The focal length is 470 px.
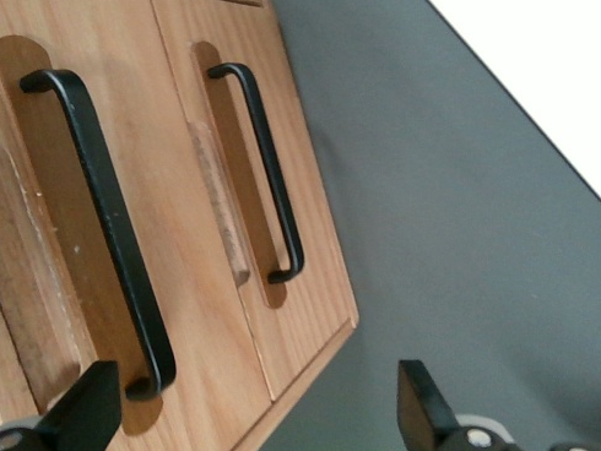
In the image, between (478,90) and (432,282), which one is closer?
(478,90)

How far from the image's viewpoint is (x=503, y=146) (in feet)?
1.273

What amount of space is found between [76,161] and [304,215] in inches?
9.36

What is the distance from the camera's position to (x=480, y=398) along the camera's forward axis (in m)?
0.464

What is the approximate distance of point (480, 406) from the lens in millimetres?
467

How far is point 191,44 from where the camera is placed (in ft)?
1.104

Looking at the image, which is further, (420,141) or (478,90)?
(420,141)

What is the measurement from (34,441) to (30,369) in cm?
13.0

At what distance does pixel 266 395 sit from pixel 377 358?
19.2 centimetres

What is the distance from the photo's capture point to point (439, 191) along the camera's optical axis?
0.424 meters

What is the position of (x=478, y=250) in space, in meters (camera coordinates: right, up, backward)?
(0.157, -0.022, -0.423)

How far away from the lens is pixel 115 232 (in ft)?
0.706

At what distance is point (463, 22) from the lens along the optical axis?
370mm

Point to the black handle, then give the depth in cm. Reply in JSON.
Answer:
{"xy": [103, 222], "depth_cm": 21.2}

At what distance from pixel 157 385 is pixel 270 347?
142 mm

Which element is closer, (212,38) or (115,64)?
(115,64)

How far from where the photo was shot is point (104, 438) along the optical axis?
12.9 cm

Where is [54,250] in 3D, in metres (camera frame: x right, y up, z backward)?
(-0.117, -0.012, -0.221)
